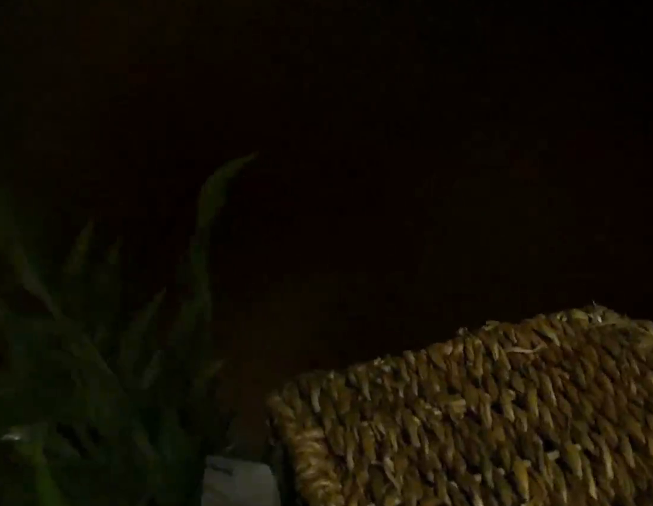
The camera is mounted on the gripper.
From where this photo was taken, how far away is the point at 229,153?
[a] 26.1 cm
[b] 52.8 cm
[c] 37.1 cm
a
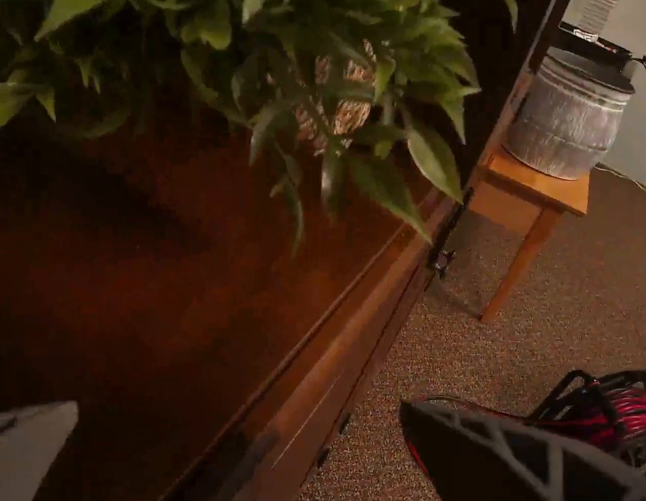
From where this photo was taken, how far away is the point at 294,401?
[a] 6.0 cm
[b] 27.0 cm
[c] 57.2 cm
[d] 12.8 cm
b
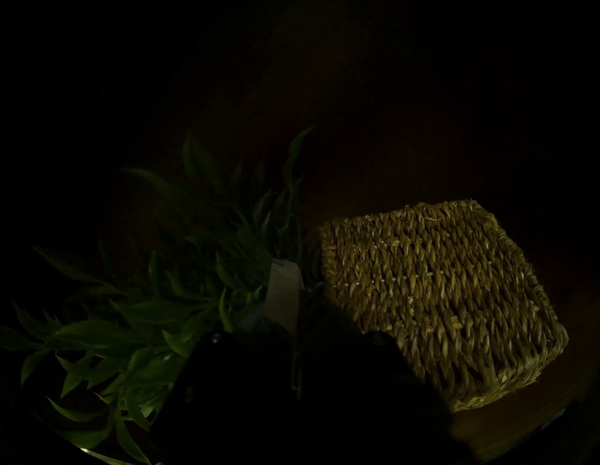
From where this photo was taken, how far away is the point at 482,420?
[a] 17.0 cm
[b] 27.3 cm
a
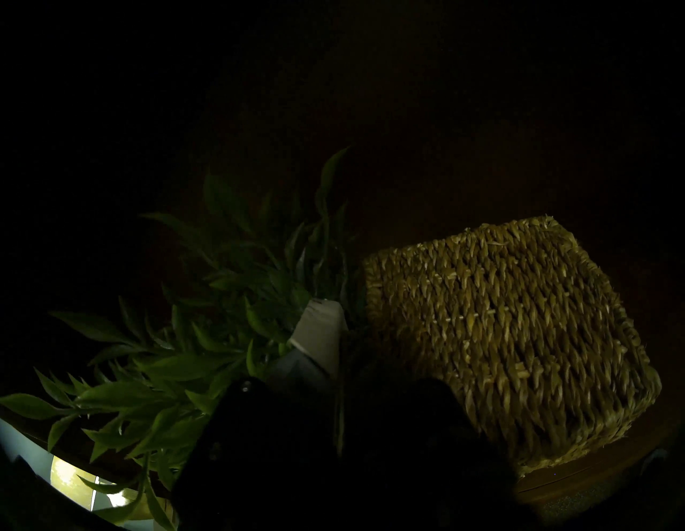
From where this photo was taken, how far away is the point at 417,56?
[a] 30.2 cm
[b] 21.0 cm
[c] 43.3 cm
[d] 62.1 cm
b
